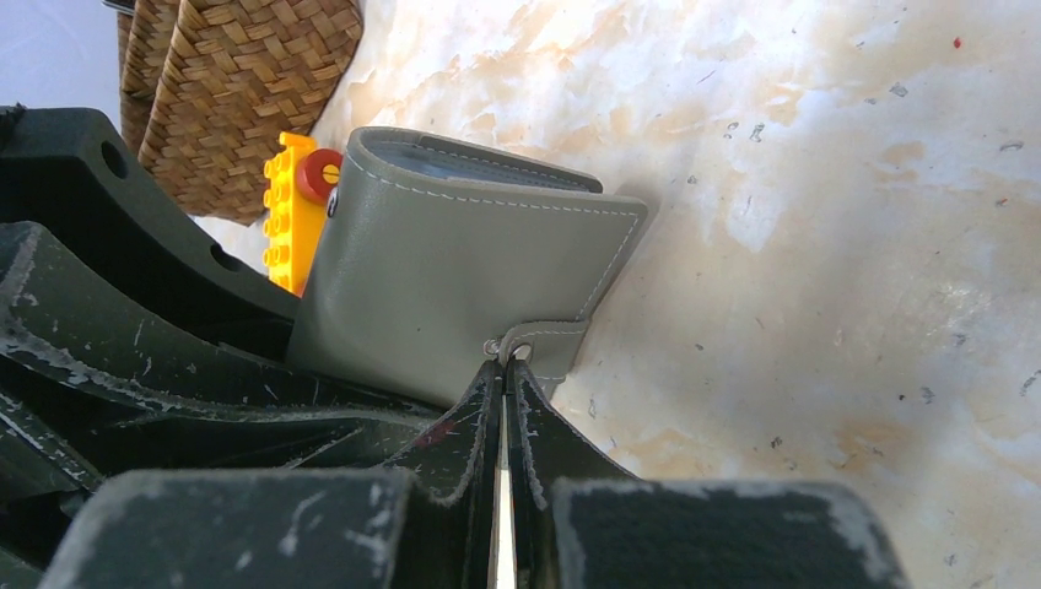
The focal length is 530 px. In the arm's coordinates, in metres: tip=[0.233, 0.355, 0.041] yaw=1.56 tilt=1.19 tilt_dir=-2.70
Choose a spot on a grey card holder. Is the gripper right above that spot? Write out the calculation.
Grey card holder: at (475, 246)
Spot straight below the gripper: (506, 371)
Error right in the image ≈ 0.016 m, ignoring height (the point only appears left of the landing spot because of the viewpoint)
Error up in the image ≈ 0.029 m
Image right, in the arm's axes = (cos(yaw), sin(yaw)) = (cos(1.56), sin(1.56)) = (0.011, 1.000)
Image up, in the arm's axes = (-sin(yaw), cos(yaw)) = (-1.000, 0.011)
Move = error right × image right + error up × image up = 0.016 × (0.011, 1.000) + 0.029 × (-1.000, 0.011) = (-0.029, 0.016) m
Goal = tip + move = (0.233, 0.355) + (-0.029, 0.016) = (0.204, 0.371) m
Length of the move = √((-0.029)² + 0.016²) = 0.033 m
Lined up (within 0.02 m)? 0.033 ≥ 0.02, so no
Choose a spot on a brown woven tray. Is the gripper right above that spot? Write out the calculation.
Brown woven tray: at (232, 61)
Spot straight below the gripper: (506, 371)
Error right in the image ≈ -0.167 m
Error up in the image ≈ 0.151 m
Image right, in the arm's axes = (cos(yaw), sin(yaw)) = (cos(1.56), sin(1.56)) = (0.011, 1.000)
Image up, in the arm's axes = (-sin(yaw), cos(yaw)) = (-1.000, 0.011)
Move = error right × image right + error up × image up = -0.167 × (0.011, 1.000) + 0.151 × (-1.000, 0.011) = (-0.153, -0.165) m
Goal = tip + move = (0.233, 0.355) + (-0.153, -0.165) = (0.080, 0.190) m
Length of the move = √((-0.153)² + (-0.165)²) = 0.225 m
Lined up (within 0.02 m)? 0.225 ≥ 0.02, so no
